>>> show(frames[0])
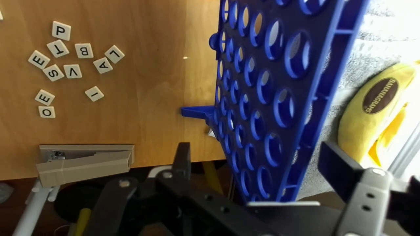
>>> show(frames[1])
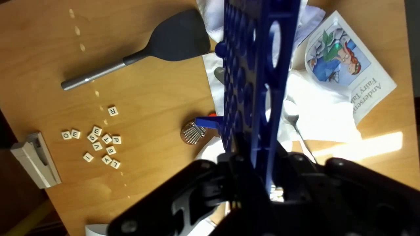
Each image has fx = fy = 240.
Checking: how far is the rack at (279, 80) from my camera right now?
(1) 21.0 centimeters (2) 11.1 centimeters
(2)
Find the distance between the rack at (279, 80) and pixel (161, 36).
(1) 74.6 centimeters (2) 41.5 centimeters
(2)
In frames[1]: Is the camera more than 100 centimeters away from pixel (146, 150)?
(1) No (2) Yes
(1)
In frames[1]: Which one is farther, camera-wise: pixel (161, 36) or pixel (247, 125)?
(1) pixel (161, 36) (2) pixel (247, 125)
(1)
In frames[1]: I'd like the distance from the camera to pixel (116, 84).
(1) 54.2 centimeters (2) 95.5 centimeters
(1)
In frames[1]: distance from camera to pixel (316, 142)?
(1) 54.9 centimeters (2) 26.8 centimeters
(1)
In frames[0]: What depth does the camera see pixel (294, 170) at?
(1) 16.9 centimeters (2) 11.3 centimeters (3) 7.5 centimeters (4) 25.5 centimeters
(1)
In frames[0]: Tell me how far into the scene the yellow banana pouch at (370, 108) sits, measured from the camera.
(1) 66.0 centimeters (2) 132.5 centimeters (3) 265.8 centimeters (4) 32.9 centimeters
(4)
